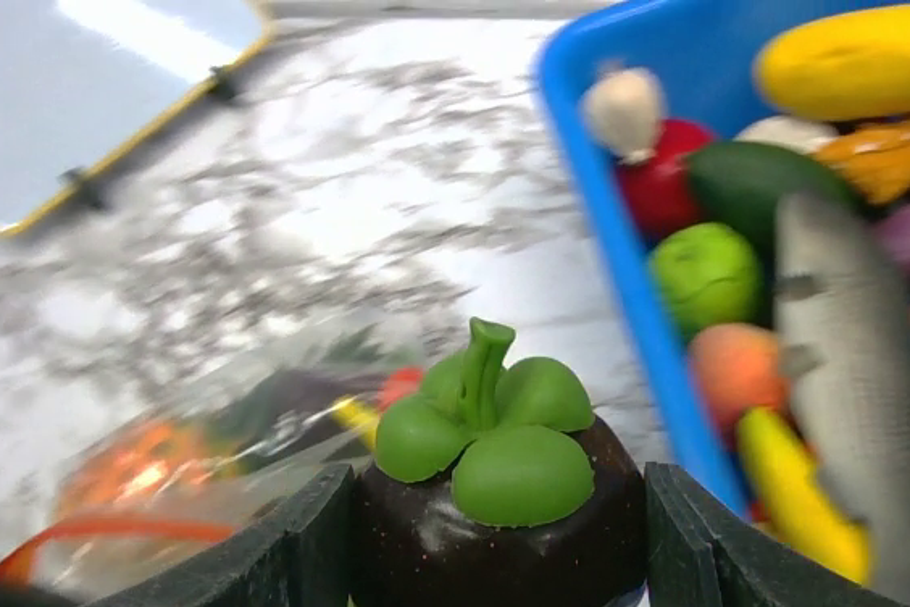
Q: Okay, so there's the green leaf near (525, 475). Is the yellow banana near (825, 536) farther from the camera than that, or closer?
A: Farther.
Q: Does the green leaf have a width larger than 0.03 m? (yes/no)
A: No.
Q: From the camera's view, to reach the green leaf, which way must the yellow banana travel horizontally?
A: Left.
